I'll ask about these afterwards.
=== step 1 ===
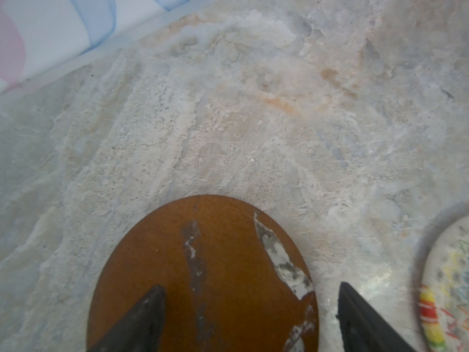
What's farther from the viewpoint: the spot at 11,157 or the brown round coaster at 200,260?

the spot at 11,157

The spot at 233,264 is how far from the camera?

9 cm

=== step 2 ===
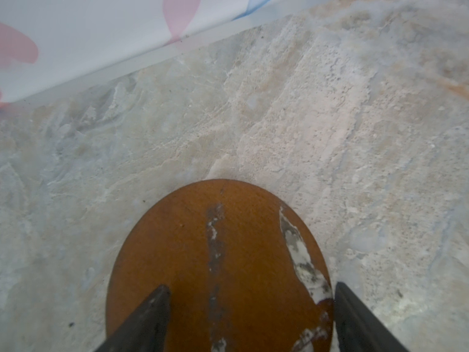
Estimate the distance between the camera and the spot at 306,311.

8 cm

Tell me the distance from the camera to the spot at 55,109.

15 cm

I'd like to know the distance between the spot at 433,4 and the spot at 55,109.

28 cm

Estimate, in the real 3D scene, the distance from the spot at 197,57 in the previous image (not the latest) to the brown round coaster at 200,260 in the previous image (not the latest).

13 cm

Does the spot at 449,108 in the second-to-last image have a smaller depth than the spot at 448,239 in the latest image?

no

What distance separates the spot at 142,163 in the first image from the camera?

13 cm

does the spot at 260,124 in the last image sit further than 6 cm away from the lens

yes

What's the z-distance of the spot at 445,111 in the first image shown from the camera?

13 cm

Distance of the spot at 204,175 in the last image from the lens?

13 cm

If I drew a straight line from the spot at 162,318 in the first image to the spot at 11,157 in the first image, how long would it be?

14 cm

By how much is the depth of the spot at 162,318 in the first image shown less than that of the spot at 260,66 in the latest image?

5 cm

